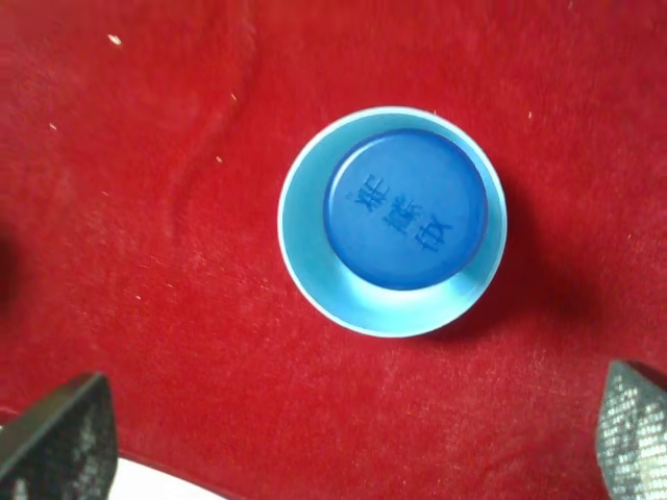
Depth difference? the surface at column 263, row 258 vs. the blue cap @ column 405, row 207. Use centimetres.
=> Roughly 19.4 cm.
How far is the surface at column 514, row 26 from me, looking through this camera? Use centimetres.
=> Roughly 34.6 cm.
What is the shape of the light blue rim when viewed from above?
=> Roughly circular
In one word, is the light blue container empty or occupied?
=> Occupied
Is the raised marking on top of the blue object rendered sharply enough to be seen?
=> Yes, the raised marking is visible, although the image is slightly soft overall.
